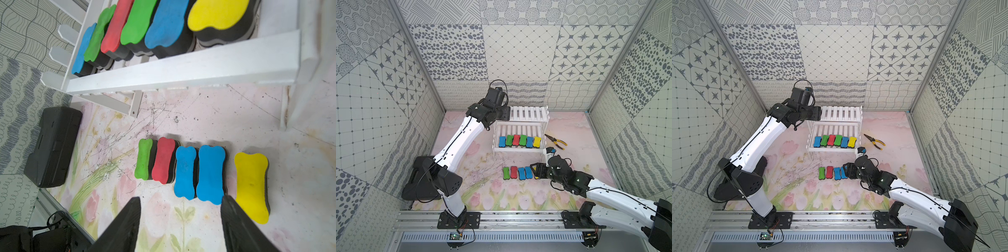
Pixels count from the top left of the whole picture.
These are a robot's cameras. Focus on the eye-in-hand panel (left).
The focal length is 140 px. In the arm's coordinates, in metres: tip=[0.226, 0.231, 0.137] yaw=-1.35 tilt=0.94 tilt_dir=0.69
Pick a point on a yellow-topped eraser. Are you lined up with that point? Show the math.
Yellow-topped eraser: pixel (251, 185)
Where the gripper would land, going straight down: (223, 191)
Error right in the image ≈ 0.034 m
Error up in the image ≈ 0.009 m
Image right, in the arm's axes = (cos(yaw), sin(yaw)) = (cos(-1.35), sin(-1.35)) = (0.219, -0.976)
Image up, in the arm's axes = (-sin(yaw), cos(yaw)) = (0.976, 0.219)
Move = error right · image right + error up · image up = 0.034 · (0.219, -0.976) + 0.009 · (0.976, 0.219) = (0.016, -0.031) m
New position = tip + move = (0.226, 0.231) + (0.016, -0.031) = (0.242, 0.200) m
Length of the move = √(0.016² + (-0.031)²) = 0.035 m
Lined up (within 0.02 m)? 0.035 ≥ 0.02, so no
